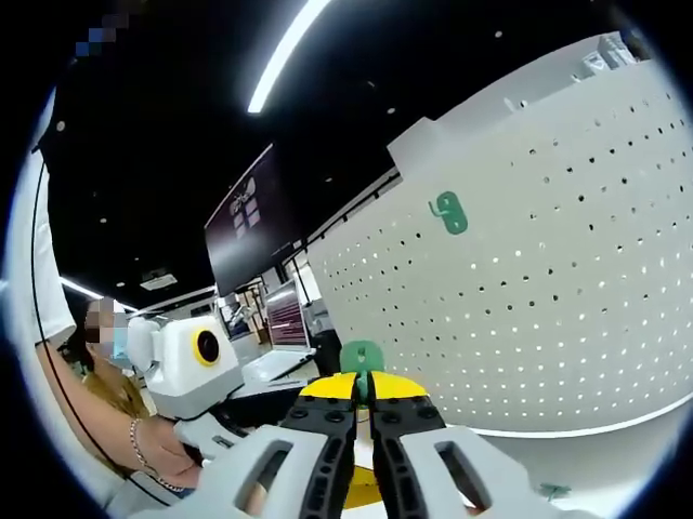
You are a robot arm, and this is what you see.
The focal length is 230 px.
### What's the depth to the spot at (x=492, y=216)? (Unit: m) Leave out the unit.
0.186

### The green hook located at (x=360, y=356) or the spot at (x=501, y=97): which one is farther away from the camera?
spot at (x=501, y=97)

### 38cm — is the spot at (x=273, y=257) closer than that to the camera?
no

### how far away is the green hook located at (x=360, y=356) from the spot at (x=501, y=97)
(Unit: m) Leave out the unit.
2.945

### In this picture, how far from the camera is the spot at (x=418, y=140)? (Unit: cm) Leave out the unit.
254.1

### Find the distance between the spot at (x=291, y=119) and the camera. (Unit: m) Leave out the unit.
2.190

